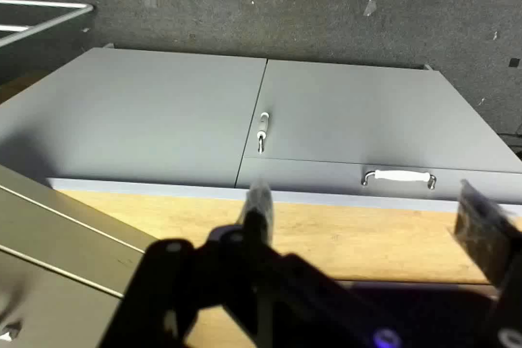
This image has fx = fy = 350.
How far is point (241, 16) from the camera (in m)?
1.027
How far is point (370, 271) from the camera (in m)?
0.645
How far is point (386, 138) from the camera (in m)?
0.750
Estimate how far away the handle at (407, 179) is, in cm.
61.4
